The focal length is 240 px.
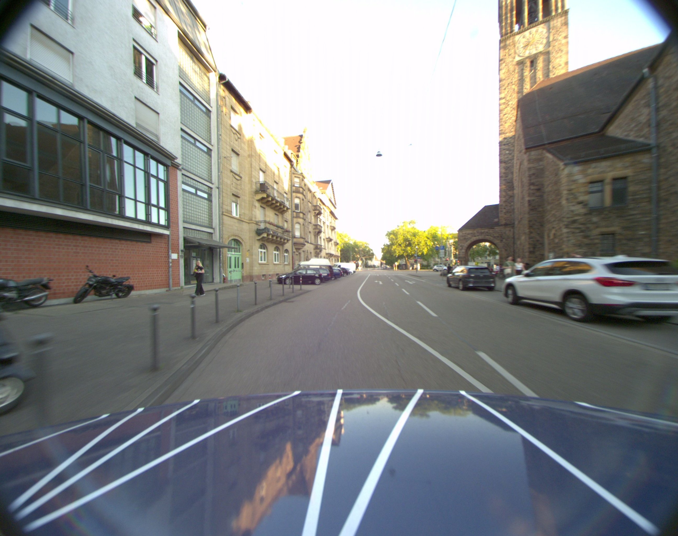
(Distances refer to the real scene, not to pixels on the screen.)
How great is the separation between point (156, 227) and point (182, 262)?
2.83 m

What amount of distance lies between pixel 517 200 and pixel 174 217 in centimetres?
3559

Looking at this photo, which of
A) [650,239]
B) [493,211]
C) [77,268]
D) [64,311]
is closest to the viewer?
[64,311]

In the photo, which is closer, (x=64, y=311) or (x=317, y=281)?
(x=64, y=311)

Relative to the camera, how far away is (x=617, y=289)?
5188 mm

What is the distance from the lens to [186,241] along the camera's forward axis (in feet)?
47.0

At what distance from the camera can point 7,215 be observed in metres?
7.31

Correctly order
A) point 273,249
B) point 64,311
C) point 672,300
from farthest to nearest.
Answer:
point 273,249
point 64,311
point 672,300

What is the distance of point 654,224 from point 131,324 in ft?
70.7

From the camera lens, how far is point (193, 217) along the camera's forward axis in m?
15.7

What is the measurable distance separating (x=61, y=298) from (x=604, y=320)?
56.9 feet

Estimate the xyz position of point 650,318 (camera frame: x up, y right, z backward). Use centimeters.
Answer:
(-96, 630, -484)

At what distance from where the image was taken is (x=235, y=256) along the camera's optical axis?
19851 millimetres

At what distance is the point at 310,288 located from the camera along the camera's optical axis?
18.2 m

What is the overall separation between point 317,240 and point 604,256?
38.9m

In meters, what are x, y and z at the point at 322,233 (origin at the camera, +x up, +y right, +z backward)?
(7.33, -3.56, -46.40)

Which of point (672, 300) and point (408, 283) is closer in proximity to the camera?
point (672, 300)

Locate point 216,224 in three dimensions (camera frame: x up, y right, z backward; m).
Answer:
(3.29, -8.89, -17.13)

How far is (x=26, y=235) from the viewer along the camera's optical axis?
7841mm

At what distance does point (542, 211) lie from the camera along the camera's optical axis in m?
18.7

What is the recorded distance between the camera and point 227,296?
491 inches

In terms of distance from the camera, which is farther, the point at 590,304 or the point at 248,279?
the point at 248,279

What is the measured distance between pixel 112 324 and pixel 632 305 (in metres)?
12.4
